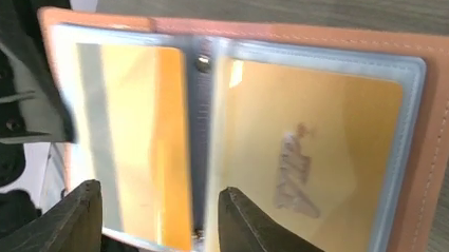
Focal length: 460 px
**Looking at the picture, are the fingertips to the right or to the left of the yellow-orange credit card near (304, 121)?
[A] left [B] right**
A

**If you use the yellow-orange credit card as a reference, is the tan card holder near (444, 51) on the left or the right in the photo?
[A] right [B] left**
A

